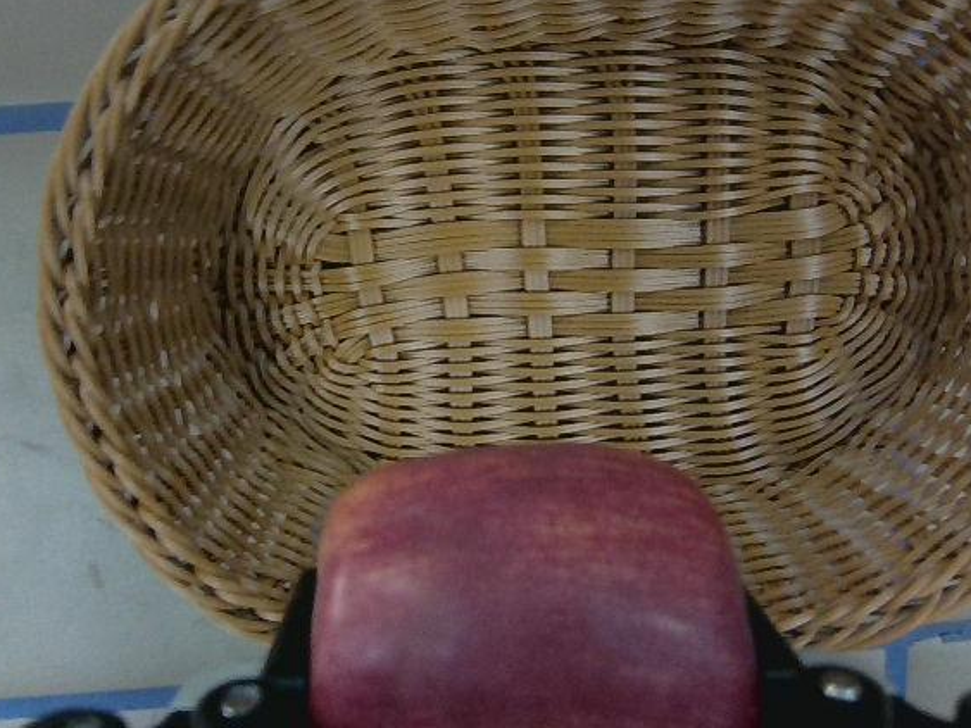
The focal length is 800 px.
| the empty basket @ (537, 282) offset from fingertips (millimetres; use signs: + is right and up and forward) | (+18, +55, +136) |
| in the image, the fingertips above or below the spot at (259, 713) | above |
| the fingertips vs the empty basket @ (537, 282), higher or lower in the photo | lower |
